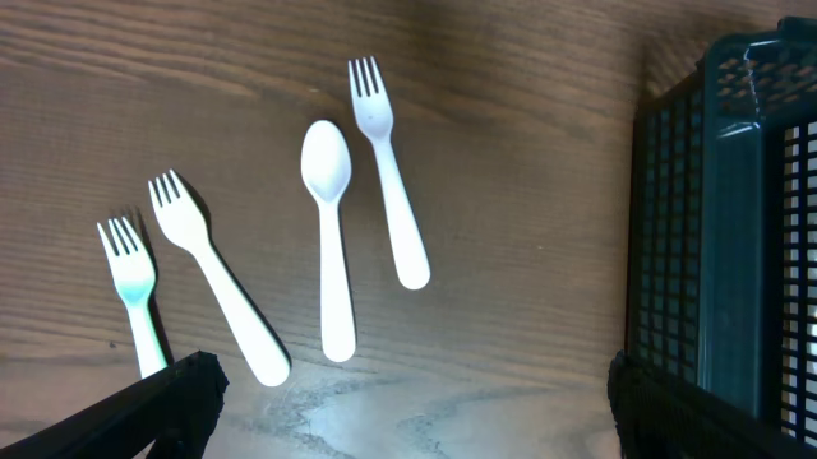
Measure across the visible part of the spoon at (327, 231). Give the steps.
Real span: about 16.1 cm
Opposite edges: (324, 120), (331, 358)
Apparent span = sqrt((331 - 324)^2 + (358 - 120)^2) = 238 px
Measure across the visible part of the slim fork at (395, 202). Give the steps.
Real span: about 16.5 cm
Opposite edges: (360, 59), (417, 288)
Apparent span = sqrt((417 - 360)^2 + (288 - 59)^2) = 236 px
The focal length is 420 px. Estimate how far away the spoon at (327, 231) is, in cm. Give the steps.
Depth = focal length * real span / apparent span = 420 * 16.1 / 238 = 28.4 cm
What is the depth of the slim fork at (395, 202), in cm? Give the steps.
Depth = focal length * real span / apparent span = 420 * 16.5 / 236 = 29.4 cm
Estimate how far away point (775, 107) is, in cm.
28.4
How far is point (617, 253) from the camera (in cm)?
30.1
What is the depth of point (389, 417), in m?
0.28
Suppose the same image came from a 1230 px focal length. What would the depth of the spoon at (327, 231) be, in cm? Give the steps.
Depth = focal length * real span / apparent span = 1230 * 16.1 / 238 = 83.2 cm
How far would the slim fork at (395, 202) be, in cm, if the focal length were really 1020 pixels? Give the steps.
Depth = focal length * real span / apparent span = 1020 * 16.5 / 236 = 71.3 cm
